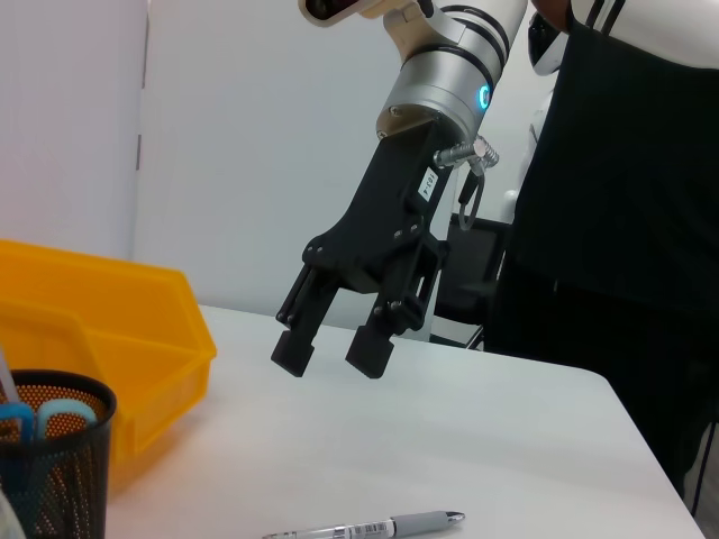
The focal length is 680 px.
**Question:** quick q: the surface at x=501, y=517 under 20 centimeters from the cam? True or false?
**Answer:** False.

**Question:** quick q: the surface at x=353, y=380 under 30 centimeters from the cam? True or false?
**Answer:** False.

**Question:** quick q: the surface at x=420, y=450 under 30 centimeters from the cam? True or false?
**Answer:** False.

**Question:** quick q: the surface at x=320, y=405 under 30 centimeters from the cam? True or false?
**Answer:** False.

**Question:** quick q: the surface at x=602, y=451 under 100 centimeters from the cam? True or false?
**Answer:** True.

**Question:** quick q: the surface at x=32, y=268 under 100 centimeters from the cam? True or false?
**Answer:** True.

